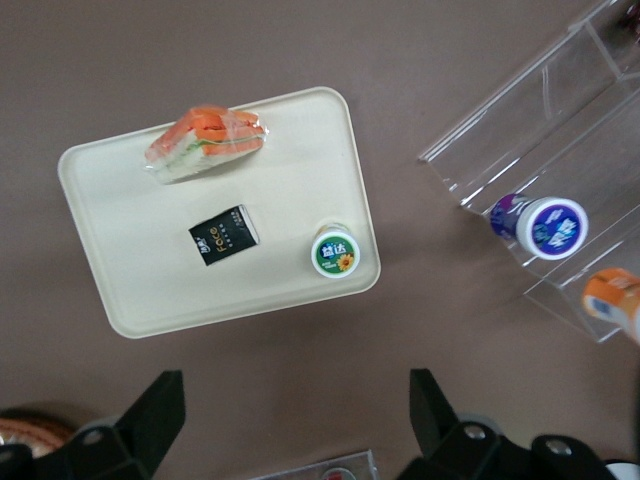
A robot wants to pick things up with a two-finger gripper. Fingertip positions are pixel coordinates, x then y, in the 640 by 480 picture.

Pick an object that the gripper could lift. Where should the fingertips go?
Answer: [[178, 107], [206, 176]]

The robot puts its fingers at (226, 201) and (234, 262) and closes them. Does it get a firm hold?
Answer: Yes

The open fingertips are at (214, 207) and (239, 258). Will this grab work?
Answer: Yes

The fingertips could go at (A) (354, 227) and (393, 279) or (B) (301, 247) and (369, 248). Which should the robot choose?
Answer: B

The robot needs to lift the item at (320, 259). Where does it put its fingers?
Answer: [[304, 250], [366, 246]]

